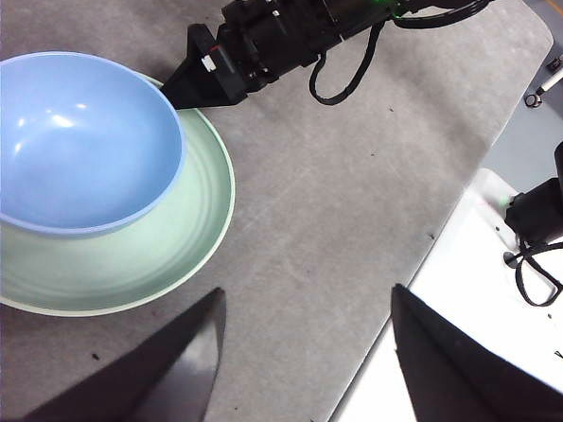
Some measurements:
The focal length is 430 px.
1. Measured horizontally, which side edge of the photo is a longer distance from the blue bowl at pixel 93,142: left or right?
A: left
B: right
B: right
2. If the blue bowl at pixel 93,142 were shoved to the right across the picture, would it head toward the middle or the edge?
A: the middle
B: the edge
A: the middle
